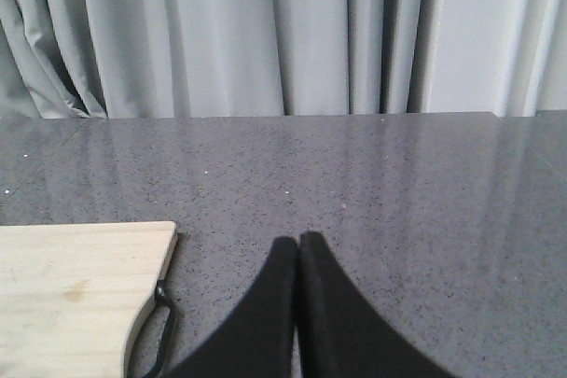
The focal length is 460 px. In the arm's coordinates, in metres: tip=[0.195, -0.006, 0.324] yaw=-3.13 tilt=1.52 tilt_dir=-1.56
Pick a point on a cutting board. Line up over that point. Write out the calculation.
Cutting board: at (75, 289)
Where the gripper would land: below the image
Error right in the image ≈ -0.194 m
Error up in the image ≈ 0.208 m
Image right, in the arm's axes = (cos(yaw), sin(yaw)) = (cos(-3.13), sin(-3.13)) = (-1.000, -0.012)
Image up, in the arm's axes = (-sin(yaw), cos(yaw)) = (0.012, -1.000)
Move = error right × image right + error up × image up = -0.194 × (-1.000, -0.012) + 0.208 × (0.012, -1.000) = (0.196, -0.206) m
Target = tip + move = (0.195, -0.006) + (0.196, -0.206) = (0.391, -0.212) m
Distance to move = √(0.196² + (-0.206)²) = 0.284 m
Lined up to begin with (within 0.02 m)? 0.284 ≥ 0.02, so no
